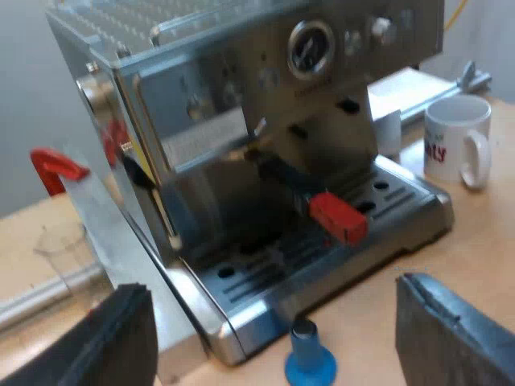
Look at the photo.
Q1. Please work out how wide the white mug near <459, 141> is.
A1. 8.9 centimetres

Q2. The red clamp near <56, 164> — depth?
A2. 76.8 centimetres

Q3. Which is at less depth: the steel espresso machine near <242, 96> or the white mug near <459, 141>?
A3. The steel espresso machine

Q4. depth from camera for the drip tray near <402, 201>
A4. 57.2 centimetres

